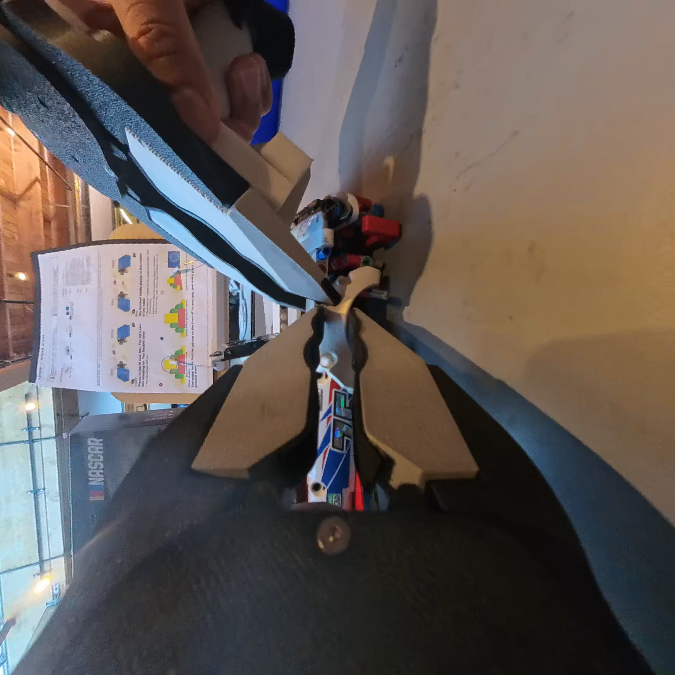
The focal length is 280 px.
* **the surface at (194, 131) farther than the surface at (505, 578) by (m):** 0.07
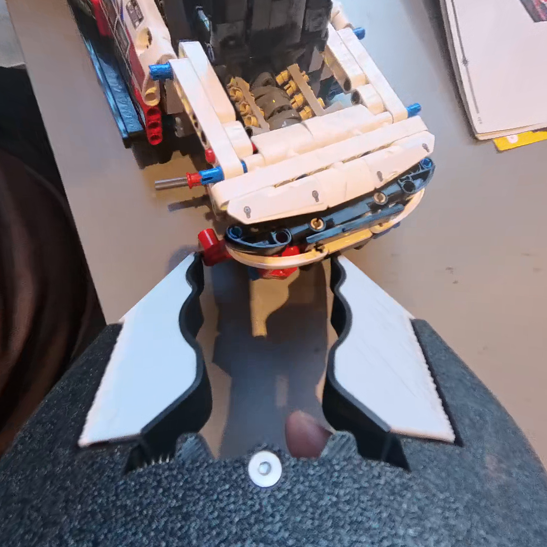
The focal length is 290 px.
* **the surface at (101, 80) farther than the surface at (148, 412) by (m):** 0.10
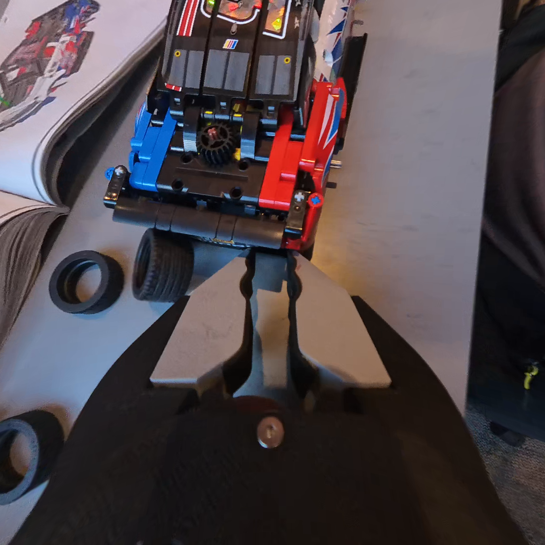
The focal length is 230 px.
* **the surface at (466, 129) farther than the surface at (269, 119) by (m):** 0.05
